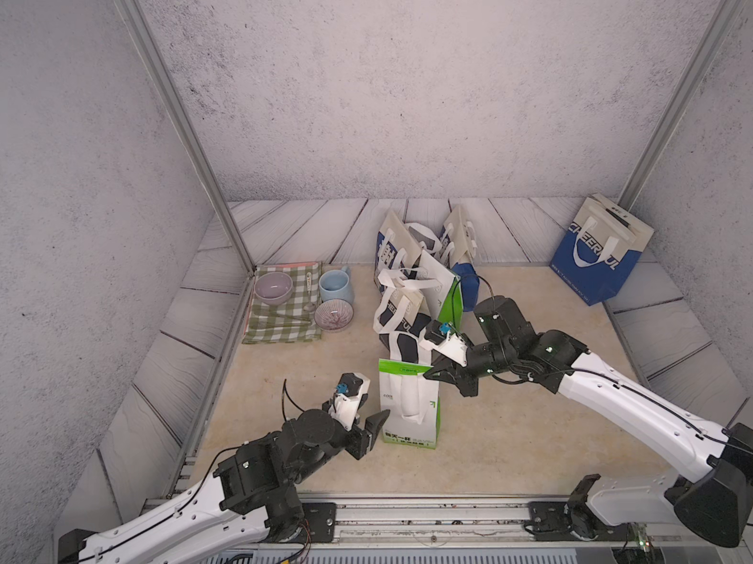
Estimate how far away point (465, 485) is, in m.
0.798
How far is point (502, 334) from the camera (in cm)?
57.8
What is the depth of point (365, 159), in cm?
98.9
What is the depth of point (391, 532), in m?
0.738
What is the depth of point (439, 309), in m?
0.895
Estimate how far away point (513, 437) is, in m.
0.863
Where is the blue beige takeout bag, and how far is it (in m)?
(603, 240), 0.996 m
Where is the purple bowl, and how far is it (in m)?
(273, 289), 1.130 m
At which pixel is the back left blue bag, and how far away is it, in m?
(395, 247), 1.023 m
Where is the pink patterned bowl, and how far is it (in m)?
(335, 314), 1.085 m
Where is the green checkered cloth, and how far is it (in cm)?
(294, 319), 109.0 cm
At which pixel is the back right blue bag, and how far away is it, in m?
(459, 232), 0.981 m
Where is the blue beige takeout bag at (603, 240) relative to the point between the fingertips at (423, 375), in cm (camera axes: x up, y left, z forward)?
30.5, -51.5, 29.5
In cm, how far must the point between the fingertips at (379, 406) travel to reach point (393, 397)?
3.2
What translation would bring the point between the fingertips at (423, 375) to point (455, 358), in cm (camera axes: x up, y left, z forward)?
4.9, -5.0, -8.0
